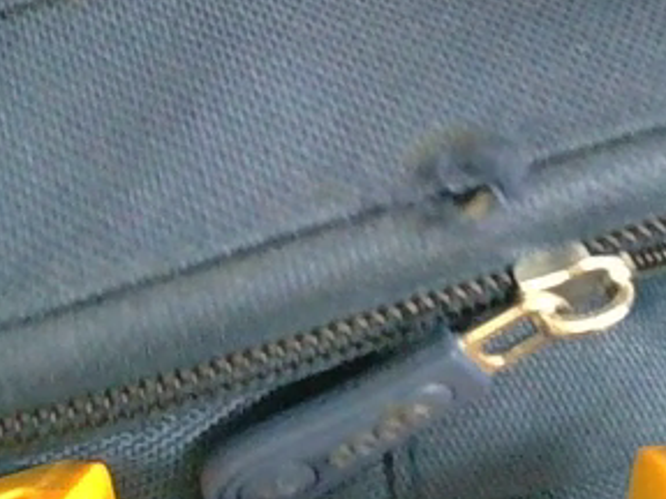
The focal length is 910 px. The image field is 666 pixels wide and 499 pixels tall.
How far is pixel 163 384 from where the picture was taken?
0.084 meters

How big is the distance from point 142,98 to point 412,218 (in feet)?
0.089

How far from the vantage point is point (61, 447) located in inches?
3.49

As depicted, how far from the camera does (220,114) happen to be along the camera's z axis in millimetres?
83

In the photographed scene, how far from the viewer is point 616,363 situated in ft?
0.358

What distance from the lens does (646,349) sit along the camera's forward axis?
0.365 ft

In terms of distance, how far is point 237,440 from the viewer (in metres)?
0.092

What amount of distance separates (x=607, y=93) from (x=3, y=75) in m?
0.058

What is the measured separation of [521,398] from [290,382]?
0.029 meters

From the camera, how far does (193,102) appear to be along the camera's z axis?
8.3cm

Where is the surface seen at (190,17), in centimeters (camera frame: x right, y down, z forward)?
(-1.3, -2.2, 8.4)

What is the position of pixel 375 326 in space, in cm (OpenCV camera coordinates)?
(0.4, 0.7, 8.6)

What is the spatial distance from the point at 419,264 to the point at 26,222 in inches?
1.39

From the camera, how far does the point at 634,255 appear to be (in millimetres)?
91

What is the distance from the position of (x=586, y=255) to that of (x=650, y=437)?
36 mm

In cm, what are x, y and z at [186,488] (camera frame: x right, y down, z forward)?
(-1.5, 2.5, 9.8)

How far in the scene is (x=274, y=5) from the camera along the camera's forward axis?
0.085m

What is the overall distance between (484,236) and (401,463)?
3.2 cm
